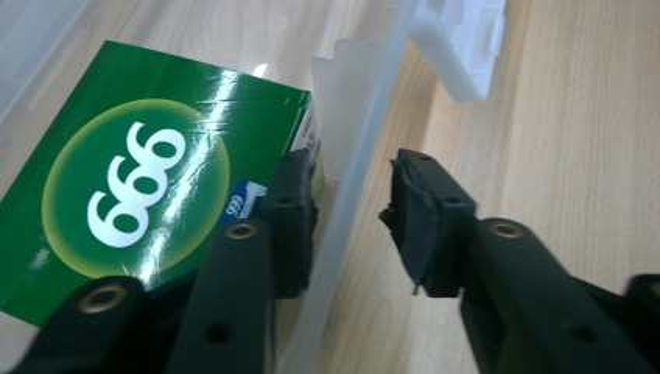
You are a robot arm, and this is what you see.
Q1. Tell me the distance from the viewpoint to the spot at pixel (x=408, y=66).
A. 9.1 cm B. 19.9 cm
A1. B.

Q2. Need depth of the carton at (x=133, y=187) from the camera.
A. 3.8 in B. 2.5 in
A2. A.

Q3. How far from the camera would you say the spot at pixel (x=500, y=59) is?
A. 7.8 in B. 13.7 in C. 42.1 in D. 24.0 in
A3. A.

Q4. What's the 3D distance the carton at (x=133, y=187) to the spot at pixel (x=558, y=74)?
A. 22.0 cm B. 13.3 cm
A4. A.

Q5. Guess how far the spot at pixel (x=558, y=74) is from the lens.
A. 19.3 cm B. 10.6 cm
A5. A.

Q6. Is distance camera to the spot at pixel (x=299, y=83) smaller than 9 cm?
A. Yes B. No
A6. B.

